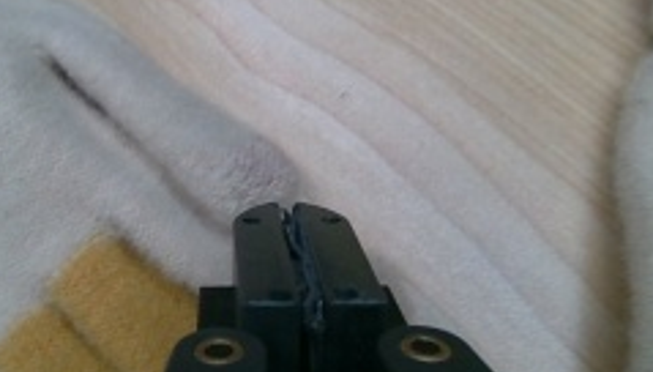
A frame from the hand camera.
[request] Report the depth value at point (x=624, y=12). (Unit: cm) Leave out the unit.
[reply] 16.0
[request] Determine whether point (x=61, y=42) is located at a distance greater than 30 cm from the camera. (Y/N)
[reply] N
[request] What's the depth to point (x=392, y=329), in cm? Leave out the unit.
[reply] 7.4
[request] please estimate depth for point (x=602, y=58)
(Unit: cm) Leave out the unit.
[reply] 15.4
